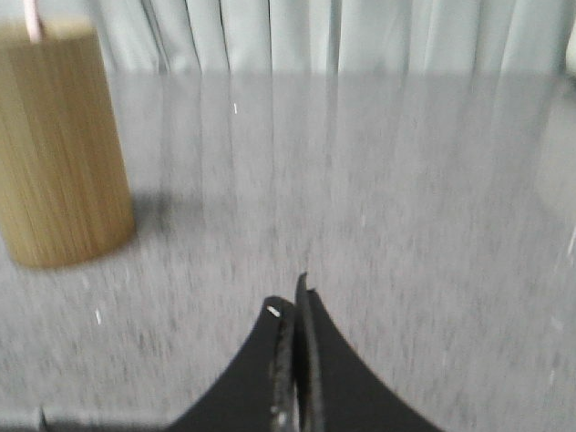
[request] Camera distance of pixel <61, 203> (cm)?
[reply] 25.8 centimeters
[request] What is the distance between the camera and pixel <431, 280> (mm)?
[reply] 263 millimeters
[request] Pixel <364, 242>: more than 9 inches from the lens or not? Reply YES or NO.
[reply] YES
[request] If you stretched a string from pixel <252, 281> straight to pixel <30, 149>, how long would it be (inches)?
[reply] 5.5 inches
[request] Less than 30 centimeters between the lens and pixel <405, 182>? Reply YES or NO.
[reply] NO
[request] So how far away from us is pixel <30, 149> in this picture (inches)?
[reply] 9.4 inches
